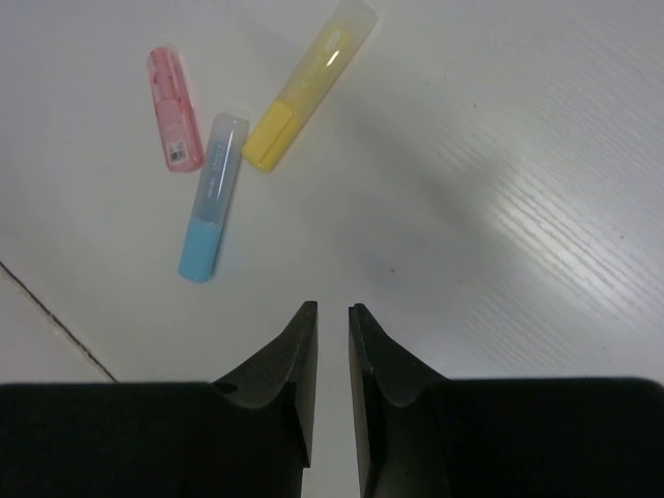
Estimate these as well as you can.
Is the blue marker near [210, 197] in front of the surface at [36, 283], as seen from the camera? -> Yes
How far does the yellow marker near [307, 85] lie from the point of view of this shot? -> About 0.246 m
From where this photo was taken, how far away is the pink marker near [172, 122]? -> About 0.278 m
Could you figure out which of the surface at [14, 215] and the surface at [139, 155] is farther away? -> The surface at [14, 215]
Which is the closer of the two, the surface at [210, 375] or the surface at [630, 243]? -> The surface at [630, 243]
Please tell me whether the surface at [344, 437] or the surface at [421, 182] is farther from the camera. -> The surface at [344, 437]
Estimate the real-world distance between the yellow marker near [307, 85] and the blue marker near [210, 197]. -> About 0.098 m
